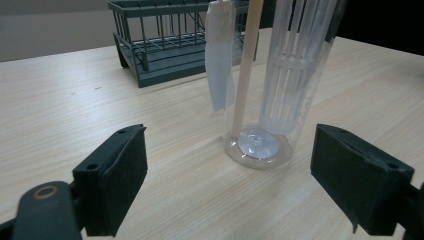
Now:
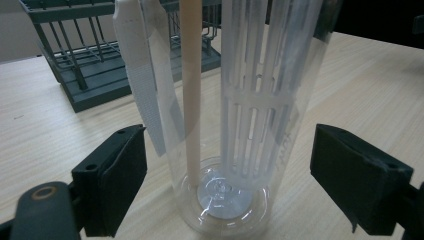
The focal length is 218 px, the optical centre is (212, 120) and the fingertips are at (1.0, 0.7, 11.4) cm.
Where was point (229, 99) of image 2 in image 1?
[274, 65]
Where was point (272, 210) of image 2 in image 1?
[293, 157]
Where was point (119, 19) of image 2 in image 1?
[211, 13]
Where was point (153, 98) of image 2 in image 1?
[221, 67]
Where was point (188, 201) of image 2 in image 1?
[231, 147]
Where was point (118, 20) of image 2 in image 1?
[210, 14]
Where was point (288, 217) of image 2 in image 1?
[304, 162]
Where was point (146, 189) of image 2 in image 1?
[201, 138]
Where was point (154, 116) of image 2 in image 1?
[220, 80]
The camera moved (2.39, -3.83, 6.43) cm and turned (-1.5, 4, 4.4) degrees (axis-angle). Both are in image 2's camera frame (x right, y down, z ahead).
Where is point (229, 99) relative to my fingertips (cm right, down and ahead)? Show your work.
In image 1: (274, 65)
Lens distortion: small
Without the rotation = (274, 65) rotated by (1.5, -4, -4.4) degrees = (254, 56)
Shift in y = 56 - 99 = -43 px
Pixels from centre = 56 - 120 = -64 px
Depth = (focal length * move down - pixels from centre * move ahead) / shift = (218 * (-3.83) - (-64) * 6.43) / (-43) = (-834.94 - (-411.52)) / (-43) = -423.42 / (-43) = 9.8 cm
Right of the camera = (x - centre x) * depth / focal length = (229 - 212) * 9.8 / 218 = 0.8 cm
Down from the camera = (y - centre y) * depth / focal length = (99 - 120) * 9.8 / 218 = -0.9 cm
From the fingertips = (right, down, depth) - fingertips = (0.8, -0.9, 9.8) - (1.0, 0.7, 11.4) = (-0.2, -1.6, -1.6) cm
Between the fingers? no
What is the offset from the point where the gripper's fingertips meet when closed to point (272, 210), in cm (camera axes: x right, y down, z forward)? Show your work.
In image 1: (293, 157)
Lens distortion: small
Without the rotation = (293, 157) rotated by (1.5, -4, -4.4) degrees = (278, 145)
Shift in y = 145 - 210 = -65 px
Pixels from centre = 145 - 120 = 25 px
Depth = (focal length * move down - pixels from centre * move ahead) / shift = (218 * (-3.83) - 25 * 6.43) / (-65) = (-834.94 - 160.75) / (-65) = -995.69 / (-65) = 15.3 cm
Right of the camera = (x - centre x) * depth / focal length = (272 - 212) * 15.3 / 218 = 4.2 cm
Down from the camera = (y - centre y) * depth / focal length = (210 - 120) * 15.3 / 218 = 6.3 cm
From the fingertips = (right, down, depth) - fingertips = (4.2, 6.3, 15.3) - (1.0, 0.7, 11.4) = (3.2, 5.6, 3.9) cm
Between the fingers? no
